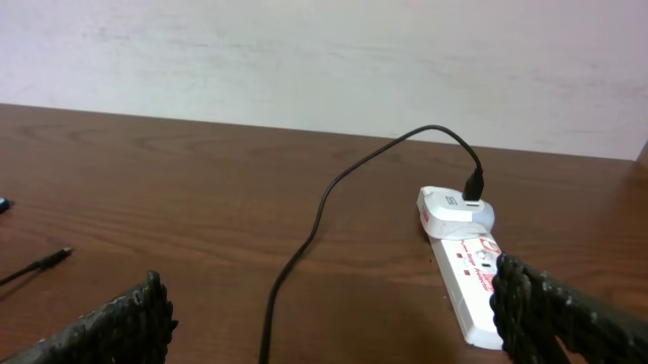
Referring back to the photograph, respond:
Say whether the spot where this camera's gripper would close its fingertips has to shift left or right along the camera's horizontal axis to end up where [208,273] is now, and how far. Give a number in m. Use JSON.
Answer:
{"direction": "left", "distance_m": 0.106}

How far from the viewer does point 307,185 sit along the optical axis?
0.46 m

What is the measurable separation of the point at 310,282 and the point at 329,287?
1.9 centimetres

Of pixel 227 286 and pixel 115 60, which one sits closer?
pixel 227 286

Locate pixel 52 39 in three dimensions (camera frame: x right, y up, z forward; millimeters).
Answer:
(-470, 246, 569)

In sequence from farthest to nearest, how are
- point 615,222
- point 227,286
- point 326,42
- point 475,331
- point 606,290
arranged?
point 326,42
point 615,222
point 606,290
point 227,286
point 475,331

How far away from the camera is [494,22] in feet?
1.69

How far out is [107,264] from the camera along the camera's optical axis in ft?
1.02

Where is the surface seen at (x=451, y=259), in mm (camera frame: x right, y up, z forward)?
(123, -75, 310)

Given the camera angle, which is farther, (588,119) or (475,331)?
(588,119)

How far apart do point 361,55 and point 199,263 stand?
41.6cm

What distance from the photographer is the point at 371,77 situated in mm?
567

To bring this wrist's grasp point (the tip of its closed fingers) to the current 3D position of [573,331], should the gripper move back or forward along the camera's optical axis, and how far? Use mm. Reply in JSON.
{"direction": "back", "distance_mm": 31}

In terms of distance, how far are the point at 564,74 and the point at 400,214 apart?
1.321 feet

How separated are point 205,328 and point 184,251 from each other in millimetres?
96

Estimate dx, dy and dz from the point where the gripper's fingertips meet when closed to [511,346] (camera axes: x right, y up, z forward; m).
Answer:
(0.050, -0.009, -0.010)

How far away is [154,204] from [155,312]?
351 mm

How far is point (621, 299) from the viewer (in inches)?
12.48

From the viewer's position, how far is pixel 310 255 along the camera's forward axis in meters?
0.34

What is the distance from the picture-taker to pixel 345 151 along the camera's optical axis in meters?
0.56

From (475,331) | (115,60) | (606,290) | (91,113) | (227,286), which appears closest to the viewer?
(475,331)

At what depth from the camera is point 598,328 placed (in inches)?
2.39

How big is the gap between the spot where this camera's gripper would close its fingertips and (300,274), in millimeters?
229

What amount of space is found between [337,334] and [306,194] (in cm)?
20.4

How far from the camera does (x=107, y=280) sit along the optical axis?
294mm

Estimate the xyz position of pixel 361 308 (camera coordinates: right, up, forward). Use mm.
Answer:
(36, -113, 287)
